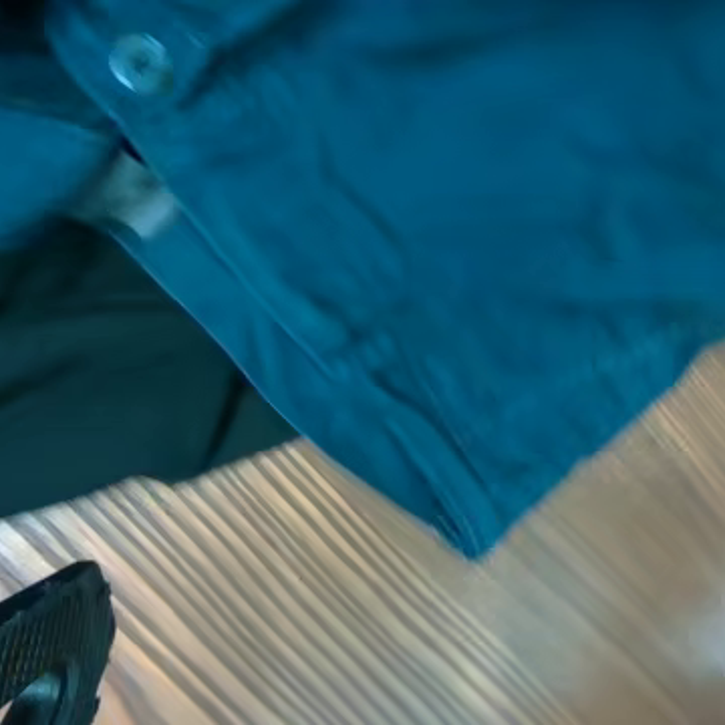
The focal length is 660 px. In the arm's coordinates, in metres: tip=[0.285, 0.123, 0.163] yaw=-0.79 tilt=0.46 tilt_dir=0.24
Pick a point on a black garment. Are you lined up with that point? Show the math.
Black garment: at (9, 379)
Spot straight below the gripper: (329, 428)
Error right in the image ≈ -0.105 m
Error up in the image ≈ 0.018 m
Image right, in the arm's axes = (cos(yaw), sin(yaw)) = (cos(-0.79), sin(-0.79)) = (0.704, -0.710)
Image up, in the arm's axes = (-sin(yaw), cos(yaw)) = (0.710, 0.704)
Move = error right · image right + error up · image up = -0.105 · (0.704, -0.710) + 0.018 · (0.710, 0.704) = (-0.061, 0.087) m
New position = tip + move = (0.285, 0.123) + (-0.061, 0.087) = (0.224, 0.210) m
Length of the move = √((-0.061)² + 0.087²) = 0.106 m
Lined up (within 0.02 m)? 0.106 ≥ 0.02, so no
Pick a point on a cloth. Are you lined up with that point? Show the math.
Cloth: at (468, 200)
Spot straight below the gripper: (329, 428)
Error right in the image ≈ 0.048 m
Error up in the image ≈ 0.083 m
Image right, in the arm's axes = (cos(yaw), sin(yaw)) = (cos(-0.79), sin(-0.79)) = (0.704, -0.710)
Image up, in the arm's axes = (-sin(yaw), cos(yaw)) = (0.710, 0.704)
Move = error right · image right + error up · image up = 0.048 · (0.704, -0.710) + 0.083 · (0.710, 0.704) = (0.093, 0.024) m
New position = tip + move = (0.285, 0.123) + (0.093, 0.024) = (0.378, 0.147) m
Length of the move = √(0.093² + 0.024²) = 0.096 m
Lined up (within 0.02 m)? 0.096 ≥ 0.02, so no
